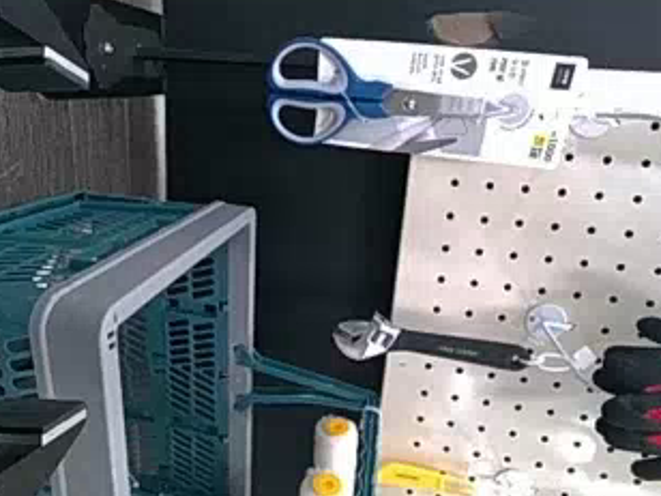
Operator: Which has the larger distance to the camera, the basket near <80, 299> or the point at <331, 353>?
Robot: The point at <331, 353>.
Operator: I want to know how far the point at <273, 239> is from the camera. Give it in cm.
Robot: 50.8 centimeters.
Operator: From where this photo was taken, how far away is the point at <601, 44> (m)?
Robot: 0.425 meters.
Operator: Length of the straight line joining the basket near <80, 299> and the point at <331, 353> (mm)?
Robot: 376 millimeters.
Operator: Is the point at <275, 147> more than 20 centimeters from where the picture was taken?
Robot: Yes.
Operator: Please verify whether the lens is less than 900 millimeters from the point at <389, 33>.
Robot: Yes.
